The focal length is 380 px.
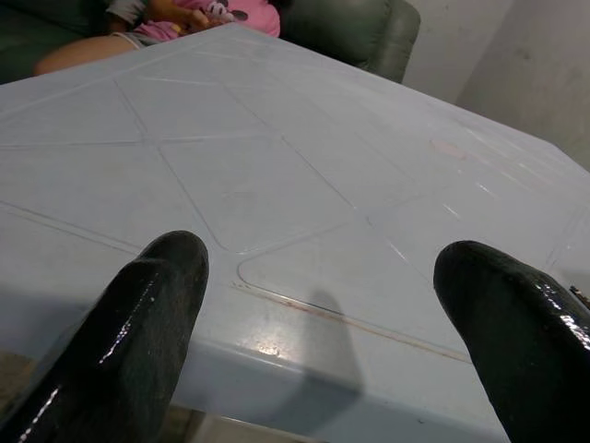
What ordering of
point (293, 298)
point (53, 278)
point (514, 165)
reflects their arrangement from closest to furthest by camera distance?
point (53, 278) → point (293, 298) → point (514, 165)

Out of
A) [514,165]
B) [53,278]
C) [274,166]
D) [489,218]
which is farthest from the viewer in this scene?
[514,165]

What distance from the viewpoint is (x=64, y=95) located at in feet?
0.82

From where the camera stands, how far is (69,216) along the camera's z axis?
6.36 inches

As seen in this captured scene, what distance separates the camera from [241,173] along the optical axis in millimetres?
250

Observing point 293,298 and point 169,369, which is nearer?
point 169,369

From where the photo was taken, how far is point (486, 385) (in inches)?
3.28

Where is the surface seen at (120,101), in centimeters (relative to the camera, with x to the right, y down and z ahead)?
(-13.1, -8.7, 27.4)

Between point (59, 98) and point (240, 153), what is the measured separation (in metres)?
0.12

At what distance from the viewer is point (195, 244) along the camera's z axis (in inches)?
3.86

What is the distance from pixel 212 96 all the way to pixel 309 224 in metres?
0.19

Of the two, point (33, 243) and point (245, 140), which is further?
point (245, 140)

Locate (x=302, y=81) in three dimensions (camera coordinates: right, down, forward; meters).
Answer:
(0.004, -0.197, 0.532)

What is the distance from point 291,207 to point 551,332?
0.593 feet

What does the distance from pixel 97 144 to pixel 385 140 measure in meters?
0.31

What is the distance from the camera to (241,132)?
1.001ft

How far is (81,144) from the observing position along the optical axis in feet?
0.69

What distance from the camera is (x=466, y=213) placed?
333 millimetres

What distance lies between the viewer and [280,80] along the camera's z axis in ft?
1.62

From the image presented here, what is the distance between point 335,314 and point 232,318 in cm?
4.9

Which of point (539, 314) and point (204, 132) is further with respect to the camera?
point (204, 132)

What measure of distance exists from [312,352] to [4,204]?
0.14 metres

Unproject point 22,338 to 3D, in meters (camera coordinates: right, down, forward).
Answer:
(-0.099, 0.042, 0.134)
